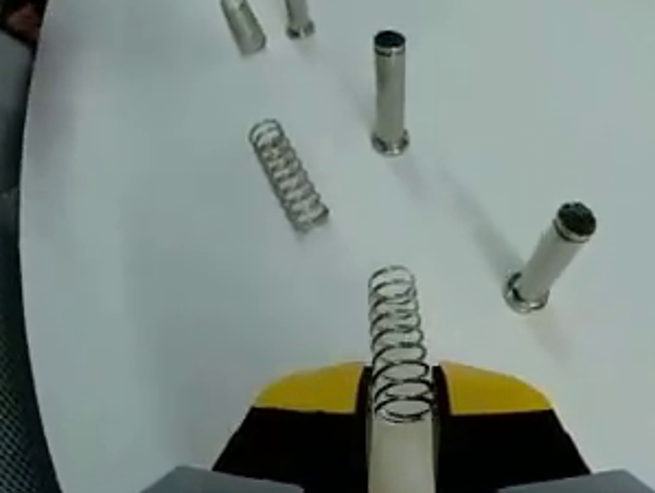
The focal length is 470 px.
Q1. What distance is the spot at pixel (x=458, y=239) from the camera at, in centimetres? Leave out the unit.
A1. 17.6

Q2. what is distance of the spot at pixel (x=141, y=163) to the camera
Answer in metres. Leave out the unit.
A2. 0.211

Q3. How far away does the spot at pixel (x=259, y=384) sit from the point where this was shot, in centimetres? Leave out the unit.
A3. 16.0

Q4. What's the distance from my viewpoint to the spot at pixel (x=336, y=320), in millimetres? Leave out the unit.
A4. 168

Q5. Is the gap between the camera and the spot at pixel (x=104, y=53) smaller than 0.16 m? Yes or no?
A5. No.

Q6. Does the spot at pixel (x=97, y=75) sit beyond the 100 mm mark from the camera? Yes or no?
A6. Yes.

